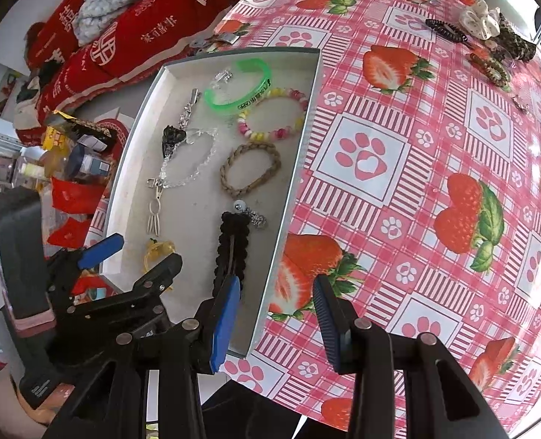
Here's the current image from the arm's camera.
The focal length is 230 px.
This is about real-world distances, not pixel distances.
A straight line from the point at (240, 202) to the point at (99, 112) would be 173.4cm long.
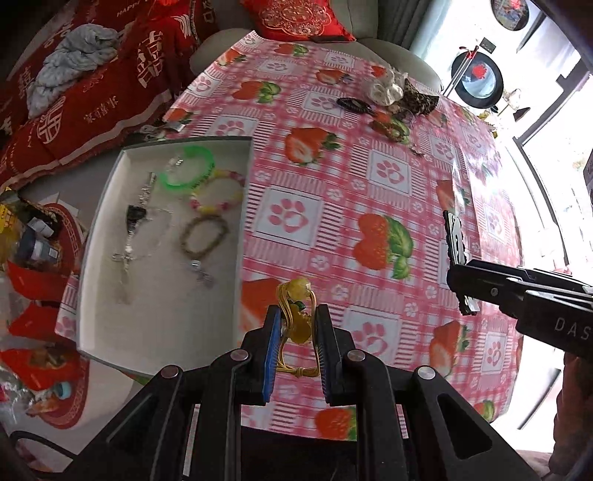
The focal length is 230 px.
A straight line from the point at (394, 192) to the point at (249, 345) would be 29.7cm long.
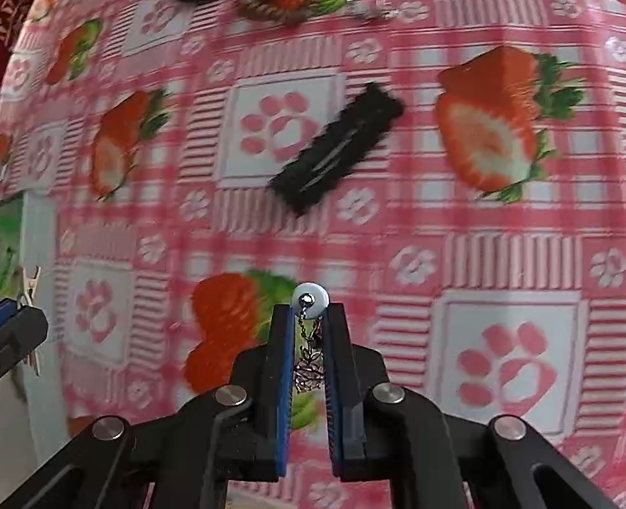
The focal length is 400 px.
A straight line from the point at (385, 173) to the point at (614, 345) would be 14.4cm long.
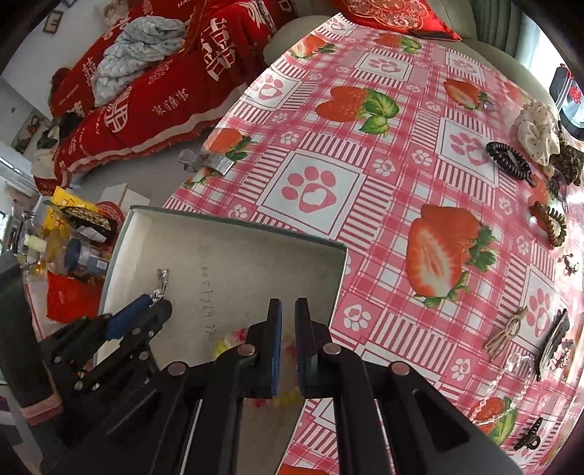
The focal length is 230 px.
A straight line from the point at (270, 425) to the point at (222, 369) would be 11.4cm long.
